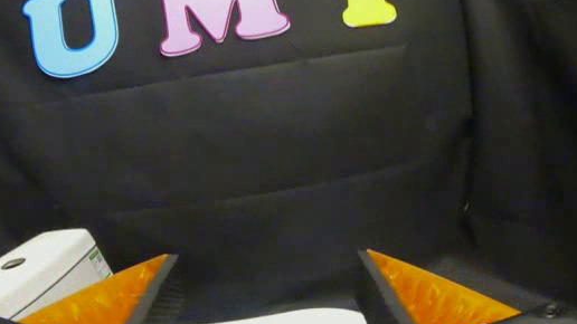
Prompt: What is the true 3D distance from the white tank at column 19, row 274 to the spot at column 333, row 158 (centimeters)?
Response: about 76.9 centimetres

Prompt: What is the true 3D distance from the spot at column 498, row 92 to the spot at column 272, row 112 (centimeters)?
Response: about 61.9 centimetres

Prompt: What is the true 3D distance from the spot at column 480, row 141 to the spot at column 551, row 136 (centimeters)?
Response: about 24.1 centimetres

